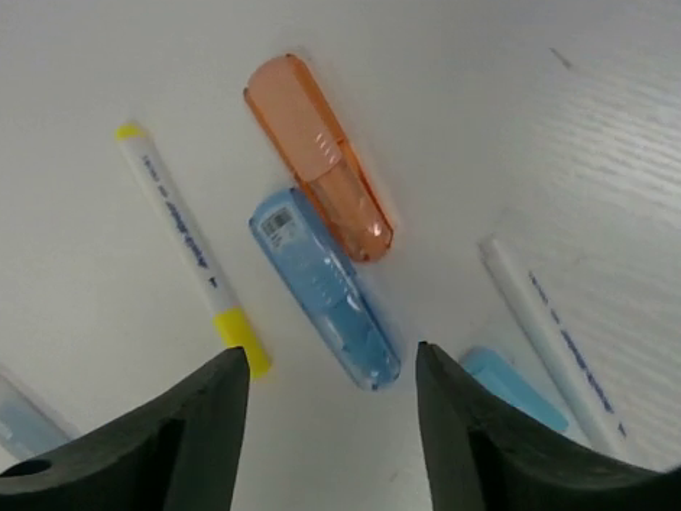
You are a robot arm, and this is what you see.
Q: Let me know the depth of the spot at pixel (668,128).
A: 0.189 metres
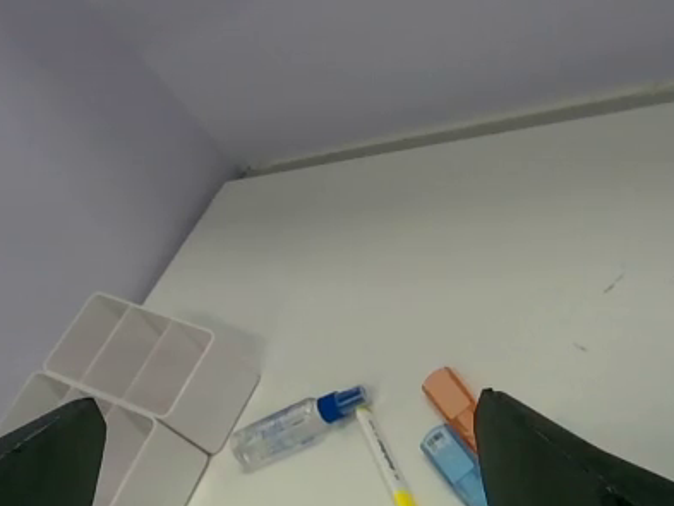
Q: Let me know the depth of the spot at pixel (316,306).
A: 0.679 metres
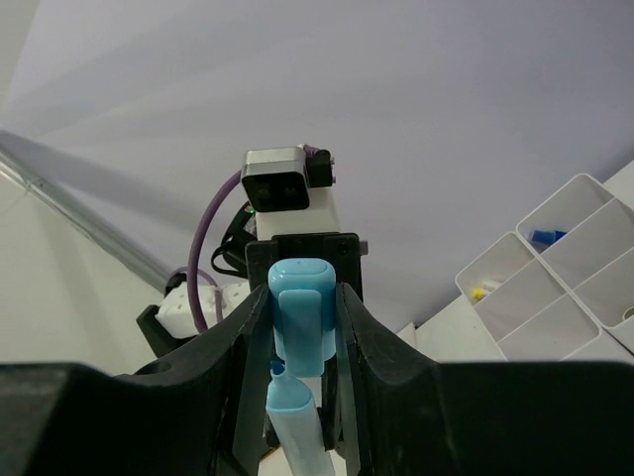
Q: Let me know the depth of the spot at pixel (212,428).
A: 0.062 metres
